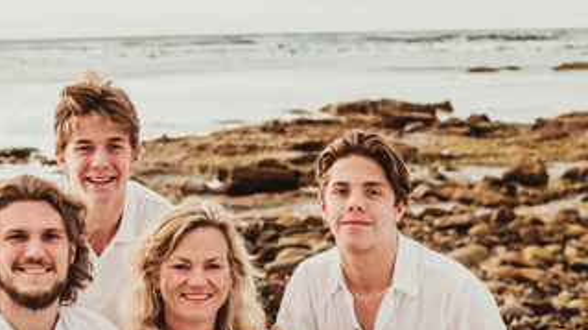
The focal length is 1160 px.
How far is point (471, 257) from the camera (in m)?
10.45
